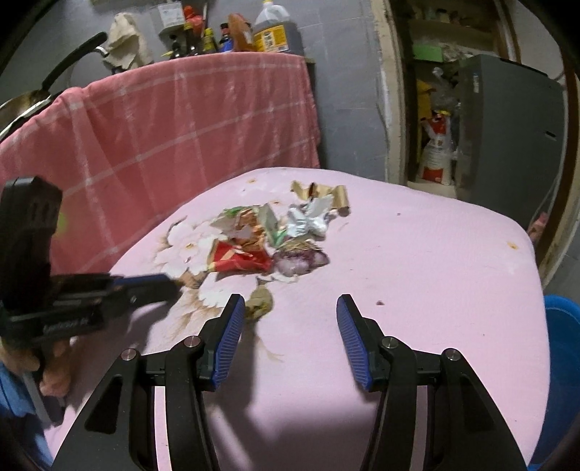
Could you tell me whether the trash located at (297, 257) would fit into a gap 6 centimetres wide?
yes
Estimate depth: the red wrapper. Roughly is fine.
16 centimetres
